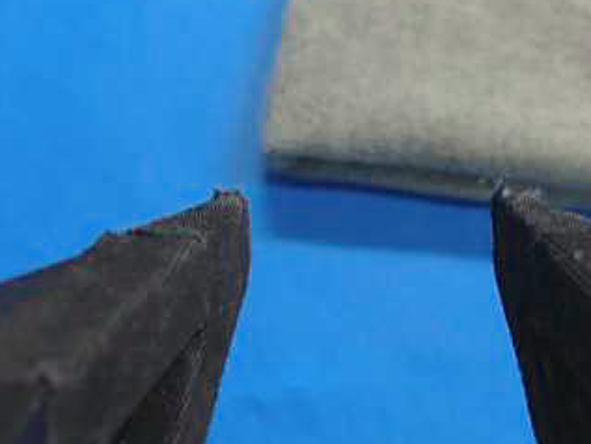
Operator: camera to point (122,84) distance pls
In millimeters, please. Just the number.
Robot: 419
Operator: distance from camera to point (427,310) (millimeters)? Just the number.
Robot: 364
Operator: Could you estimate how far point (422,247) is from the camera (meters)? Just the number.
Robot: 0.38
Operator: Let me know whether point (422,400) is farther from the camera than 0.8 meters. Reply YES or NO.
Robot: NO.
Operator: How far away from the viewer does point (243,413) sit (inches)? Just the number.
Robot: 13
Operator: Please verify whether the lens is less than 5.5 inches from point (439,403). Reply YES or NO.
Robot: NO.
